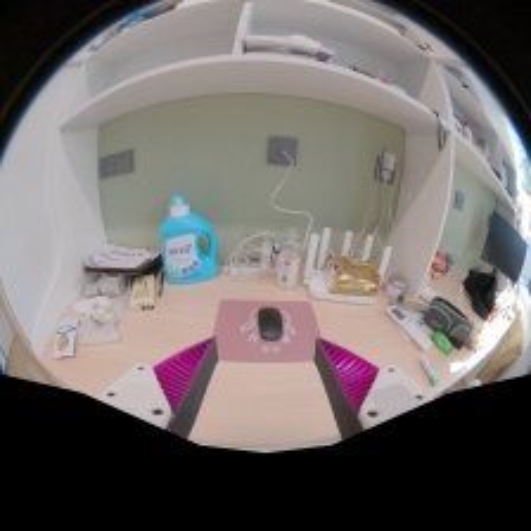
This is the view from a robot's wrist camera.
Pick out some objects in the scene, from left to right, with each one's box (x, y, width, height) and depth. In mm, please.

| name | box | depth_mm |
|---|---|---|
| blue detergent bottle | [159, 194, 59, 90] | 600 |
| pink mouse pad | [213, 299, 107, 64] | 472 |
| white cable | [225, 230, 55, 52] | 725 |
| black computer mouse | [258, 308, 26, 33] | 501 |
| clear plastic bottle | [277, 228, 24, 61] | 593 |
| white wifi router | [303, 228, 88, 78] | 642 |
| gold package | [330, 258, 49, 38] | 576 |

